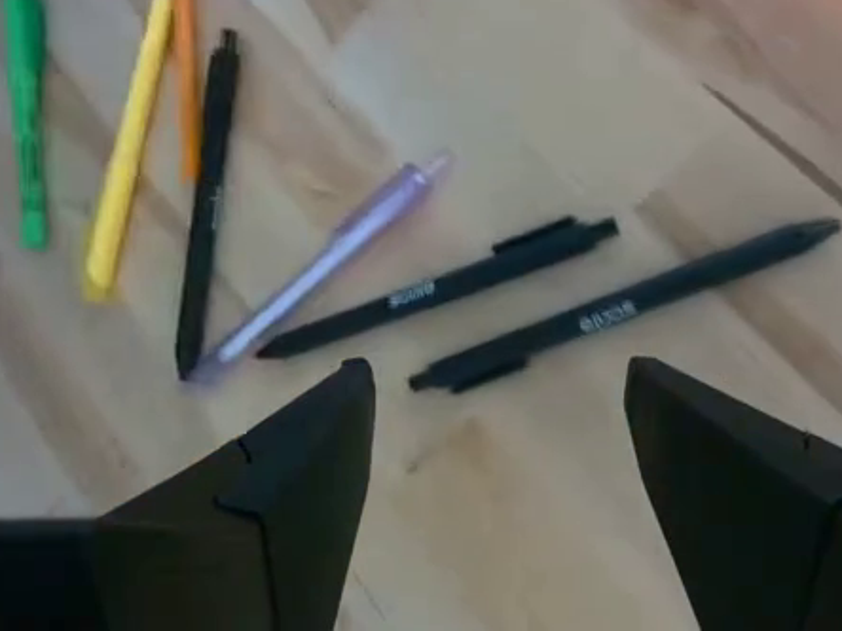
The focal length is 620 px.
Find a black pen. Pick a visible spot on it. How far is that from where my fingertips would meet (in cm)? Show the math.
Where the fingertips would meet: pixel (514, 396), depth ≈ 10.9 cm
Black pen: pixel (499, 357), depth ≈ 21.4 cm
Ahead = object depth - fingertip depth = 21.4 - 10.9 = 10.5 cm
Right of the fingertips ≈ 0.5 cm
Down from the fingertips ≈ 0.4 cm
Total distance = √(ahead² + right² + down²) = √(10.5² + 0.5² + 0.4²) = 10.5 cm
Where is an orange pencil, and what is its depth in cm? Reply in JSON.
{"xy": [186, 167], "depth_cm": 26.0}
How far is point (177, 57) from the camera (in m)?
0.265
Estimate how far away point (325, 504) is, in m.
0.075
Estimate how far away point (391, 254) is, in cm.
23.1
